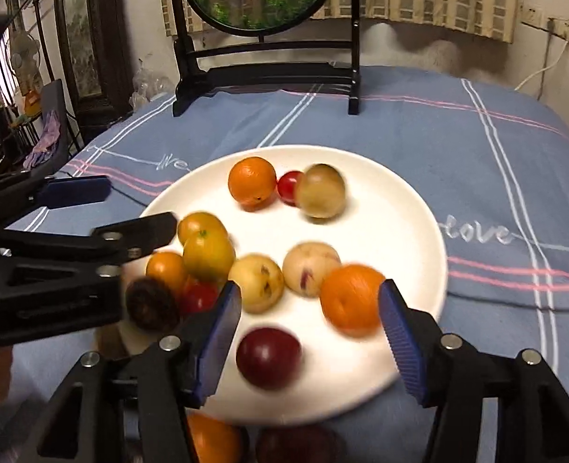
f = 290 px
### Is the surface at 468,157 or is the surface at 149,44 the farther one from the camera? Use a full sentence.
Comparing the surface at 468,157 with the surface at 149,44, the object at greater depth is the surface at 149,44.

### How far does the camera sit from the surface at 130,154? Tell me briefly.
The surface at 130,154 is at a depth of 40.9 centimeters.

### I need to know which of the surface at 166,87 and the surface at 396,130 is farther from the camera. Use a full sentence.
Between the surface at 166,87 and the surface at 396,130, the more distant from the lens is the surface at 166,87.

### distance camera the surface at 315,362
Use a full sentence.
From where the picture was taken, the surface at 315,362 is about 17.1 centimeters away.

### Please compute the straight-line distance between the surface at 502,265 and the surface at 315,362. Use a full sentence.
The segment joining the surface at 502,265 and the surface at 315,362 has a length of 17.0 centimeters.

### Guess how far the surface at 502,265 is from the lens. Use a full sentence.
From the viewpoint of this photo, the surface at 502,265 is 18.9 centimeters away.

